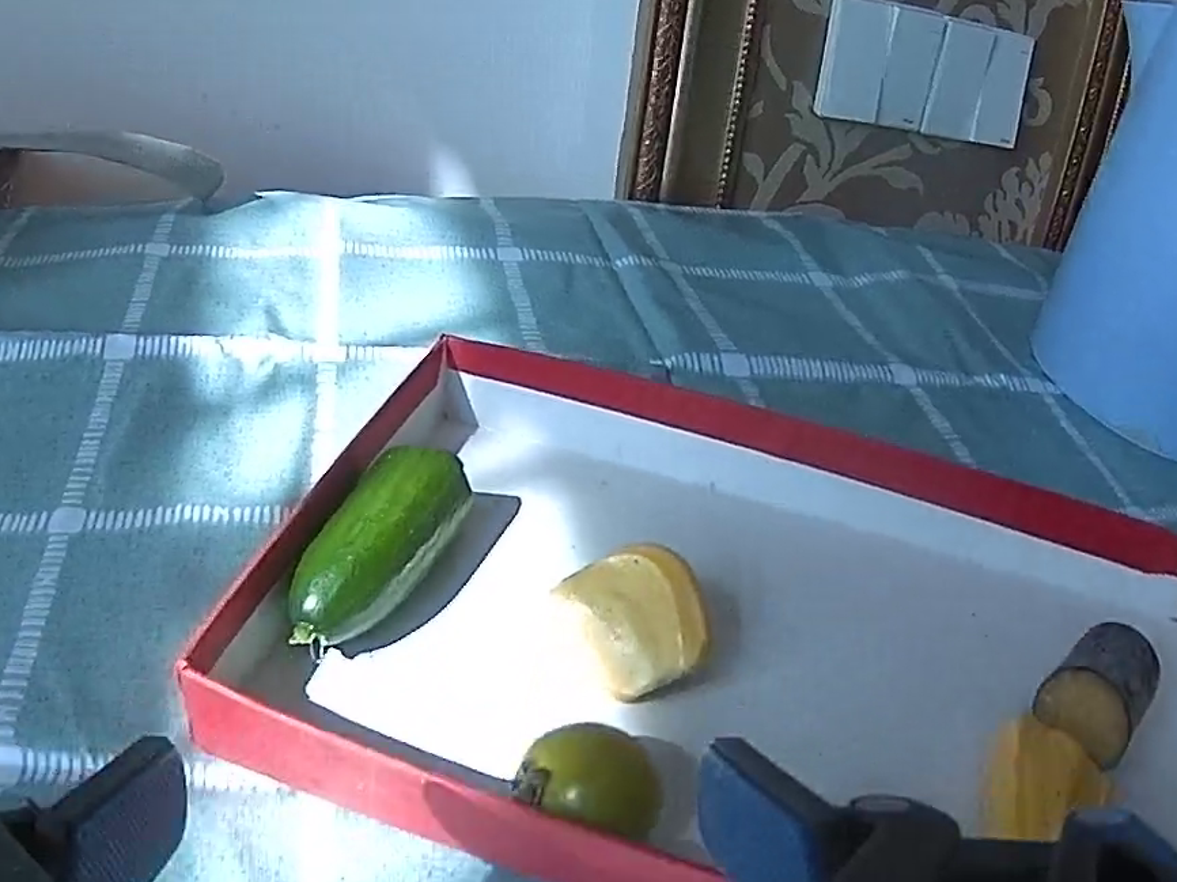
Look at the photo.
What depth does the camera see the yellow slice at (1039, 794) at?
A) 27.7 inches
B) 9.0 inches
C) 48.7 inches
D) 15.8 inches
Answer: B)
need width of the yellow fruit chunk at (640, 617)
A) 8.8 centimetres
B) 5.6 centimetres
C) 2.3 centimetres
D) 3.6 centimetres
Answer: D)
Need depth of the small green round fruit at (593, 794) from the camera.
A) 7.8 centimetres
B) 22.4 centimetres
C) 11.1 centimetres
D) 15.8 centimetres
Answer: B)
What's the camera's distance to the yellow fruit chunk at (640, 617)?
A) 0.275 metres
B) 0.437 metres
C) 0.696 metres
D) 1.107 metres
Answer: A)
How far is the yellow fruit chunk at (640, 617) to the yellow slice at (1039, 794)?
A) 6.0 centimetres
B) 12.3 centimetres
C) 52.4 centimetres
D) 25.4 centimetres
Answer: B)
